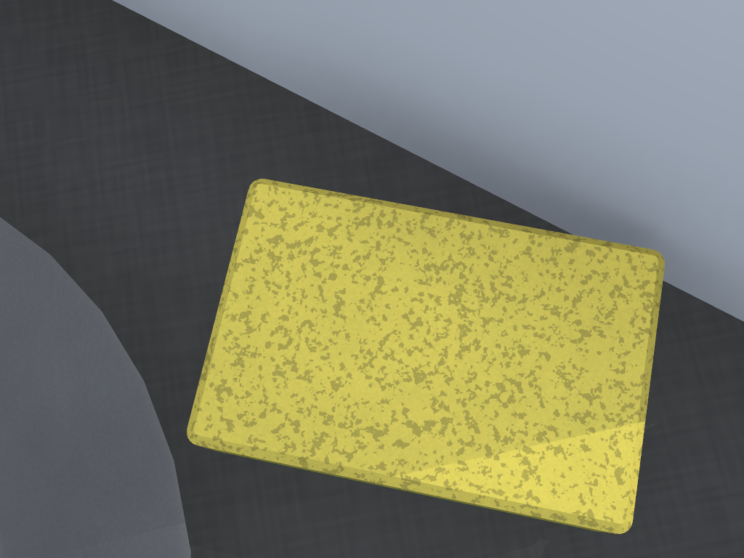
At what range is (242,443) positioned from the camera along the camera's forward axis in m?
0.179

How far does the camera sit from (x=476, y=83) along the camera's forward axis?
0.173 meters

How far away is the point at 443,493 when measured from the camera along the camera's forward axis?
0.176 meters

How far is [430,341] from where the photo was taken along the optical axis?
183mm

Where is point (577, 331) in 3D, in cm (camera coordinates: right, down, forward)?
(4.4, 1.1, 18.2)

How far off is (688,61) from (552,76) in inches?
1.14

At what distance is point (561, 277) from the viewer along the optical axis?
0.185 meters

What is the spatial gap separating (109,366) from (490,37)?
0.355 ft

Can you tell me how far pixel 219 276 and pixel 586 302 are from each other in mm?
91

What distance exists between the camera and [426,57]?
0.174m

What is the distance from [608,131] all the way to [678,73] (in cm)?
2.8

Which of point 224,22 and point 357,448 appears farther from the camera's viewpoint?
point 224,22

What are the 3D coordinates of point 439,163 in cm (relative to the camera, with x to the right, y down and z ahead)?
(1.7, -3.0, 22.0)

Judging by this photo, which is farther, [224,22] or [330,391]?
[224,22]

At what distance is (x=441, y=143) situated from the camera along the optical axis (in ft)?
0.685

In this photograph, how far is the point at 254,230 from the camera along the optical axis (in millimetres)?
191

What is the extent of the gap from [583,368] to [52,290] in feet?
0.392

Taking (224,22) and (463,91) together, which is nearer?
(463,91)

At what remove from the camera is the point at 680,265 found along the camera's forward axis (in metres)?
0.200

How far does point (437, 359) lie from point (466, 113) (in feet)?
0.176

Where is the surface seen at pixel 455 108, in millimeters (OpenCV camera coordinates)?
(18, -37, 188)
